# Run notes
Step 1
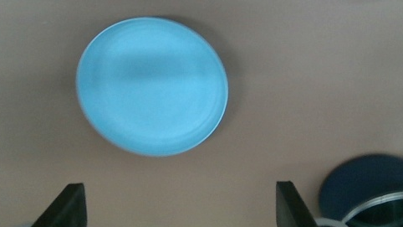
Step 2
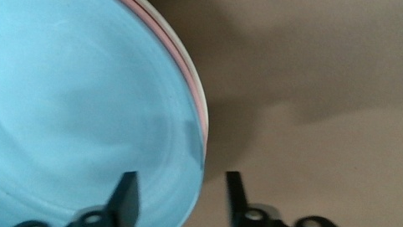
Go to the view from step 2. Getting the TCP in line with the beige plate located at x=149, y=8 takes 14 mm left and 88 mm up.
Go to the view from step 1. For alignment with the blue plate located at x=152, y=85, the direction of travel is left.
